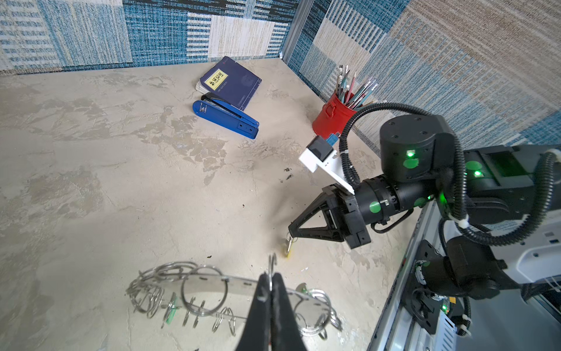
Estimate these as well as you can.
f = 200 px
Let me know the length of the blue stapler seen at <211, 107>. (Unit: centimeters) No need to be exact.
15 centimeters
How wide must the gripper open to fit around the blue stapler seen at <211, 107>? (Unit: centimeters) No need to be exact.
5 centimeters
Need to know the nearer one: the blue stapler seen at <211, 107> or the blue book seen at <228, 81>.
the blue stapler
